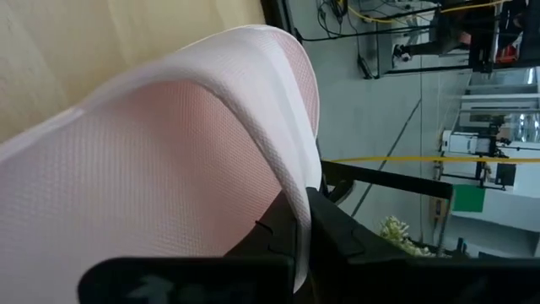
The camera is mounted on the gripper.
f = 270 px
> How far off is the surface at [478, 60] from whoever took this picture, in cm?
208.7 cm
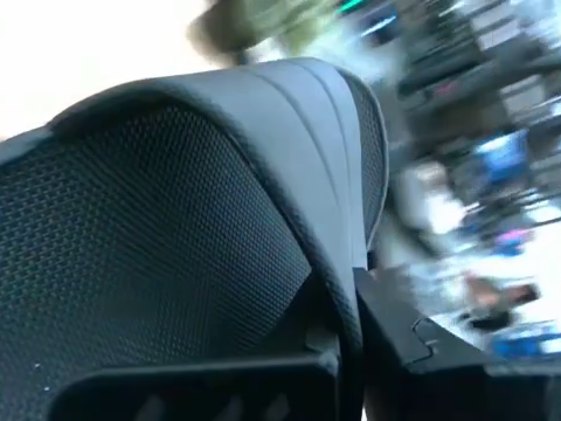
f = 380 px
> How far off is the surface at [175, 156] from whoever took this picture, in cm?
9.6 cm
